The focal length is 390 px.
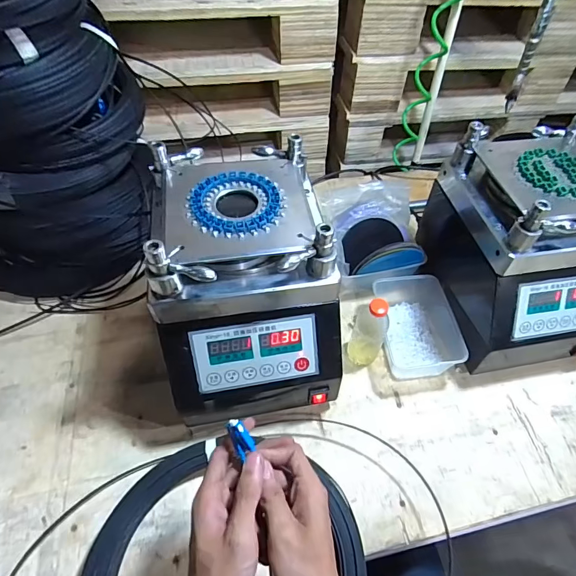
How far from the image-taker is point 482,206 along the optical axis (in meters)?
0.545

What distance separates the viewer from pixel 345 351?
0.663 meters

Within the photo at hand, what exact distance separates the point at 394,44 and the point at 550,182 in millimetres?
518

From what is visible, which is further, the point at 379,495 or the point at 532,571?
the point at 532,571

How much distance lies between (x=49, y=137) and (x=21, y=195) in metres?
0.095

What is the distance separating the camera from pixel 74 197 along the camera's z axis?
0.640 m

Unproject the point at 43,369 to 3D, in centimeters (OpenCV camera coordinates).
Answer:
(-37.7, 12.8, 64.2)

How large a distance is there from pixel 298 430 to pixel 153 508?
0.213 m

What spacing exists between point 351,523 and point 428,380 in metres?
0.260

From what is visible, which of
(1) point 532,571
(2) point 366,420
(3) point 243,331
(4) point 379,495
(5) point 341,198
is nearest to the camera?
(3) point 243,331

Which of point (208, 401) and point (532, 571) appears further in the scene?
point (532, 571)

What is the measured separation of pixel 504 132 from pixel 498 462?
35.52 inches

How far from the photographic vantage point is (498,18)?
35.97 inches

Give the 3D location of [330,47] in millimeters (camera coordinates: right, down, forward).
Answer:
(93, -507, 840)

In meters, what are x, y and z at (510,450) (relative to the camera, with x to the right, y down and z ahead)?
(0.332, 0.243, 0.561)

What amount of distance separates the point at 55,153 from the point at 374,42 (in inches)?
25.51

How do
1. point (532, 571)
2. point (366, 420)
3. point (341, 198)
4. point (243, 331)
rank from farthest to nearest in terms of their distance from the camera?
point (532, 571)
point (341, 198)
point (366, 420)
point (243, 331)

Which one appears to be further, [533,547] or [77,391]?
[533,547]

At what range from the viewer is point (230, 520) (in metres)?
0.319

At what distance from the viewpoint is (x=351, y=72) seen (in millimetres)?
889

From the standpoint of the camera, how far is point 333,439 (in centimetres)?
57.7

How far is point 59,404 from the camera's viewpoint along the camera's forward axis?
610mm

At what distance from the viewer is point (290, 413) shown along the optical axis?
0.606 meters
